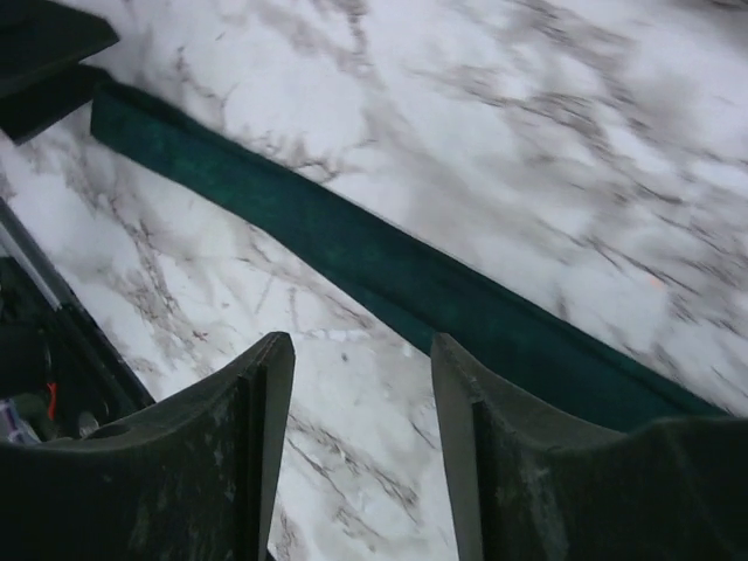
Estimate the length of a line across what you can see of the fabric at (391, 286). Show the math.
Physical size ≈ 4.4 cm
Opposite edges: (376, 314), (417, 241)
Size in the image = √((417 − 376)² + (314 − 241)²) = 84 px
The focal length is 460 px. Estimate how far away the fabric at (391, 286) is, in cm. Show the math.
Depth = focal length × physical size ÷ size in the image = 460 × 4.4 ÷ 84 = 24.1 cm
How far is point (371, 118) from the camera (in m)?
0.231
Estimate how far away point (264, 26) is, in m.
0.257
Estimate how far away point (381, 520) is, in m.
0.252
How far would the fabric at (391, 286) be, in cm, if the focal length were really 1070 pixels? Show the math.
Depth = focal length × physical size ÷ size in the image = 1070 × 4.4 ÷ 84 = 56.0 cm
